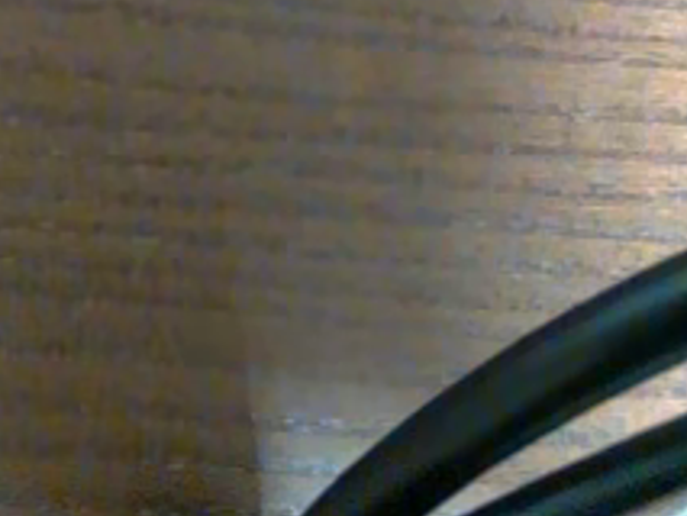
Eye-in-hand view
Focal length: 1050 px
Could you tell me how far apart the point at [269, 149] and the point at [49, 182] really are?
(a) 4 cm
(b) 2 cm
(b) 2 cm
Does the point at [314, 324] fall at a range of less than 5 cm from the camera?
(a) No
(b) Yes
(a) No
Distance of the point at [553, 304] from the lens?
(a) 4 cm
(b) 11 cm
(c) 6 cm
(b) 11 cm
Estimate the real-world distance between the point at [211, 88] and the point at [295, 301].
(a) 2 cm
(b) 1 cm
(a) 2 cm
